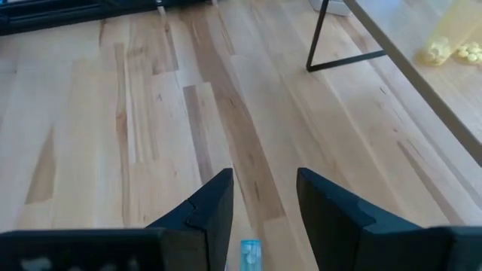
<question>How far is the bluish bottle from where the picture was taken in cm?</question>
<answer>25.3 centimeters from the camera.</answer>
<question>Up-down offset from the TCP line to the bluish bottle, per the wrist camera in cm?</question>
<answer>A correction of 14.8 centimeters down.</answer>
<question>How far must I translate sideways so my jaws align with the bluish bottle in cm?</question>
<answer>I'd say 0.8 centimeters to the left.</answer>
